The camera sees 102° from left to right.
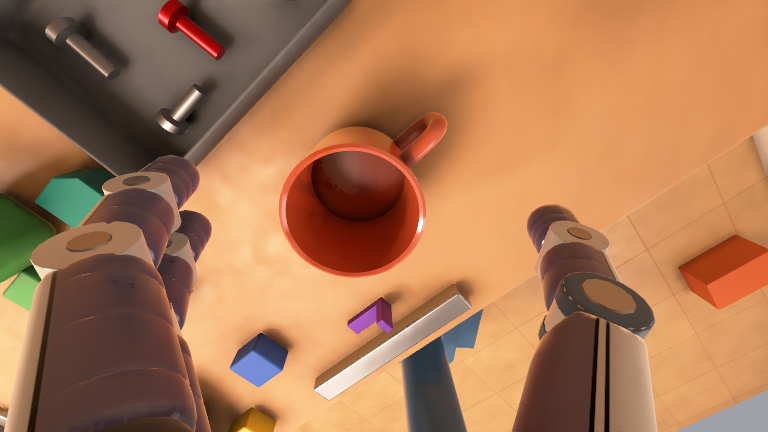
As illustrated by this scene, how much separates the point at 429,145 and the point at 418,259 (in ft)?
0.475

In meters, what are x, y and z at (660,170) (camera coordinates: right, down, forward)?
(0.242, -0.040, 0.273)

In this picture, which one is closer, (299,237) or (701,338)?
(299,237)

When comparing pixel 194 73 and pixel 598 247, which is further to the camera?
pixel 194 73

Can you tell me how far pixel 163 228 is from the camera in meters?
0.083

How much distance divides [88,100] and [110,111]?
0.047ft

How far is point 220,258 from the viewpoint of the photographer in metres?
0.295

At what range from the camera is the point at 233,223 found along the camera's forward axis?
281 millimetres

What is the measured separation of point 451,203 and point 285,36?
183mm

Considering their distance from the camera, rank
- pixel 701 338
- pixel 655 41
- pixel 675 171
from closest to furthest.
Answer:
pixel 655 41, pixel 675 171, pixel 701 338

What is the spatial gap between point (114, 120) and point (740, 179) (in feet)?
6.442

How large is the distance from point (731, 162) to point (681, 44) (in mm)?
1547

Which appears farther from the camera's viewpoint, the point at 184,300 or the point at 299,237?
the point at 299,237

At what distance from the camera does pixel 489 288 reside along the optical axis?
0.320 m

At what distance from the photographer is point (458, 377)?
170.2cm

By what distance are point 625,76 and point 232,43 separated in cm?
29.4

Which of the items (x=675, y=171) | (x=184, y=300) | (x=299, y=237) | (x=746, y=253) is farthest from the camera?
(x=746, y=253)

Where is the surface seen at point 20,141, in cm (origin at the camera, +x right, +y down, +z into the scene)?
(-28.6, -5.9, 24.6)

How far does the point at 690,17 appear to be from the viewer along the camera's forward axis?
0.742ft

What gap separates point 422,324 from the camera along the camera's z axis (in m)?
0.313

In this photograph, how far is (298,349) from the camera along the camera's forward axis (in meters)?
0.345

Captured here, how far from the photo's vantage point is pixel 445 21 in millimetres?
222

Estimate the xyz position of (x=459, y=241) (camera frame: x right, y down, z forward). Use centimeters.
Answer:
(7.1, 2.4, 29.6)
